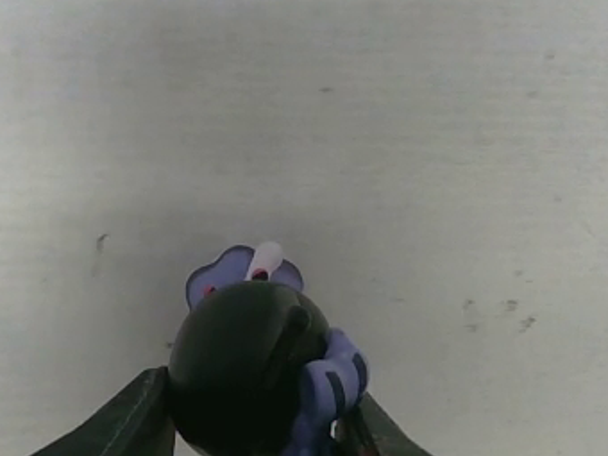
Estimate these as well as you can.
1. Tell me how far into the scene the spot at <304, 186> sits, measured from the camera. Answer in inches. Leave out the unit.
6.6
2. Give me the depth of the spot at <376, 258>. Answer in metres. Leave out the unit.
0.177
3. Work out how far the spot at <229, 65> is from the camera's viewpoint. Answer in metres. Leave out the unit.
0.157
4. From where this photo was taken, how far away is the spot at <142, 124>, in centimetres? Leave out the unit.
15.6
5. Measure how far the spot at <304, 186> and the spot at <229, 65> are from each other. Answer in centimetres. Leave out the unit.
3.2
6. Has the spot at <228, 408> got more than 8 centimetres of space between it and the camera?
yep
